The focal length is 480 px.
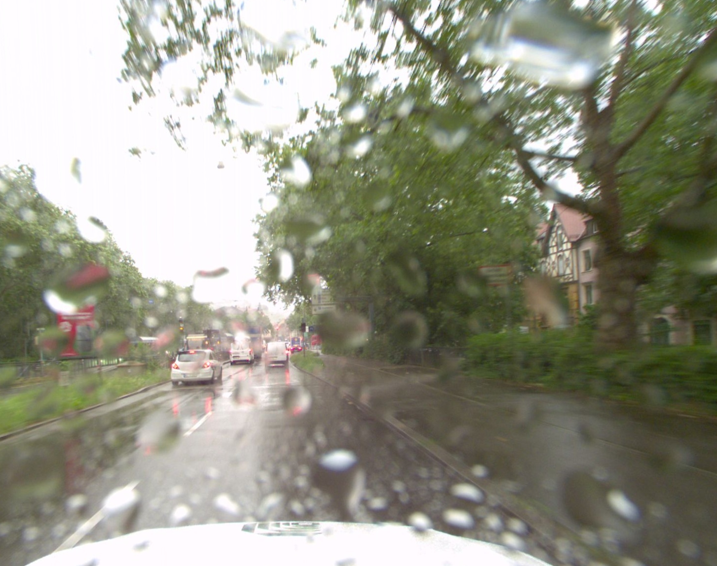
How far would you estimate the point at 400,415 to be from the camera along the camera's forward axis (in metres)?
9.53

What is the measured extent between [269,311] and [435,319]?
15.5 metres

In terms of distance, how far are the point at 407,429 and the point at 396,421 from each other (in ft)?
2.90

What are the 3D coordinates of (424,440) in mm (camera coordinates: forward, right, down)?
(7102, 925, 2294)

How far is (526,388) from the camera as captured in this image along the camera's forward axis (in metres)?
13.1

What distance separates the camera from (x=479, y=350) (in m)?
16.7

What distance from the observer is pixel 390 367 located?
24163mm

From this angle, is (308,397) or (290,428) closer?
(290,428)

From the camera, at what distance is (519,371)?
15635 millimetres

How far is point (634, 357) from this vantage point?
395 inches

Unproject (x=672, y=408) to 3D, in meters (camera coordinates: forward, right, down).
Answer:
(8.83, 5.11, 2.12)

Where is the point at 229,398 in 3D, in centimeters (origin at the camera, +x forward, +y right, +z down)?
(1321, -376, 328)

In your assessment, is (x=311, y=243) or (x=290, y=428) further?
(x=311, y=243)

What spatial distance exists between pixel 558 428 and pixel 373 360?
23578 millimetres

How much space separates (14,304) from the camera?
134ft

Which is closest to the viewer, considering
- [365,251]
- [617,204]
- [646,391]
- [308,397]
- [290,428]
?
[290,428]

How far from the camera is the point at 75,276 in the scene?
4155cm

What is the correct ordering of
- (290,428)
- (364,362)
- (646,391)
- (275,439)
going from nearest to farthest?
1. (275,439)
2. (290,428)
3. (646,391)
4. (364,362)

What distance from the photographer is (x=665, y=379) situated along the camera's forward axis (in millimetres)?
9117

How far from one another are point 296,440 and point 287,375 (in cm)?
2663

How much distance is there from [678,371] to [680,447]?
2941 millimetres

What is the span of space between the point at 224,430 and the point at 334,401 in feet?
92.5

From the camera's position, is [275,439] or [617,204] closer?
[275,439]
